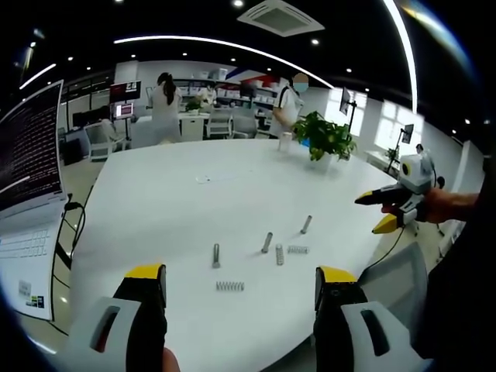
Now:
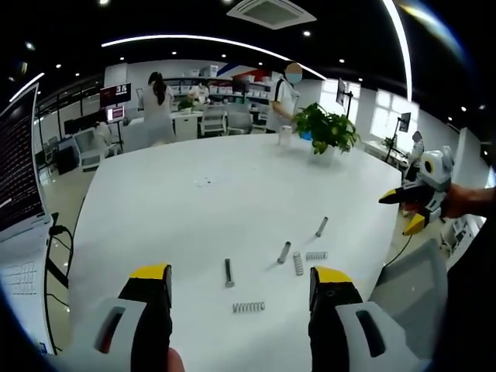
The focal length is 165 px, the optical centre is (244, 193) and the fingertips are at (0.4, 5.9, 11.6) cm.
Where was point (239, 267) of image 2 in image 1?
[226, 252]
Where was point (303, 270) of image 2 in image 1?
[283, 261]
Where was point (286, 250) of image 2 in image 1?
[268, 240]
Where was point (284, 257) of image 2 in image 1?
[266, 247]
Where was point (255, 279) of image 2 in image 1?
[240, 263]
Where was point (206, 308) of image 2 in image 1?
[193, 284]
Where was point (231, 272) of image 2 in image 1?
[219, 255]
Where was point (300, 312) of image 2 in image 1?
[277, 297]
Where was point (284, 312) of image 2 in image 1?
[264, 296]
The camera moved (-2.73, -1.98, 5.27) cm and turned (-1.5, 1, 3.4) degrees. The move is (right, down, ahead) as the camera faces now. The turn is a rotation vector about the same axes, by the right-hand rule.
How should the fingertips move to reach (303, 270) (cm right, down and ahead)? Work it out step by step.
Match in image 1: (283, 261)
Lens distortion: too large to triangulate
Depth by eye ≈ 29.8 cm
Right of the camera ≈ 12.3 cm
Down from the camera ≈ 16.1 cm
Offset = (right, down, depth) − fingertips = (12.3, 16.1, 29.8) − (0.4, 5.9, 11.6) = (11.9, 10.2, 18.2) cm
Would the fingertips close on that exact spot? no
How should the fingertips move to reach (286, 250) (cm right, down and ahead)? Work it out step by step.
Match in image 1: (268, 240)
Lens distortion: too large to triangulate
Depth by eye ≈ 29.4 cm
Right of the camera ≈ 8.1 cm
Down from the camera ≈ 11.0 cm
Offset = (right, down, depth) − fingertips = (8.1, 11.0, 29.4) − (0.4, 5.9, 11.6) = (7.7, 5.1, 17.8) cm
Would the fingertips close on that exact spot? no
